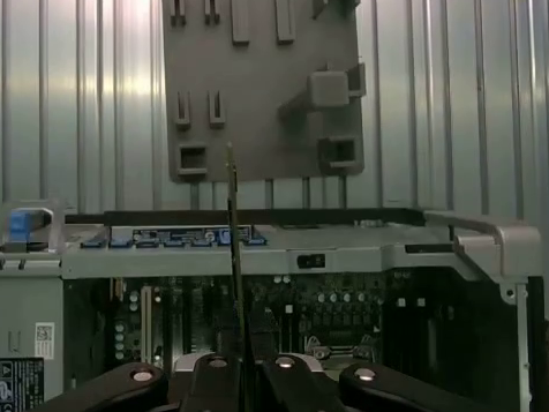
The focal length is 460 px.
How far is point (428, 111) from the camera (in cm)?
49.6
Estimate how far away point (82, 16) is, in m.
0.487
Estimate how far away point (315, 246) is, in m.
0.334
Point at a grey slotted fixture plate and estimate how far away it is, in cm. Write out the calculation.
Pixel: (264, 72)
Endpoints: (166, 81), (362, 73)
Apparent size = √((362 − 166)² + (81 − 73)²) = 196 px
Physical size ≈ 19.9 cm
Distance = focal length × physical size / apparent size = 460 × 19.9 / 196 = 46.7 cm
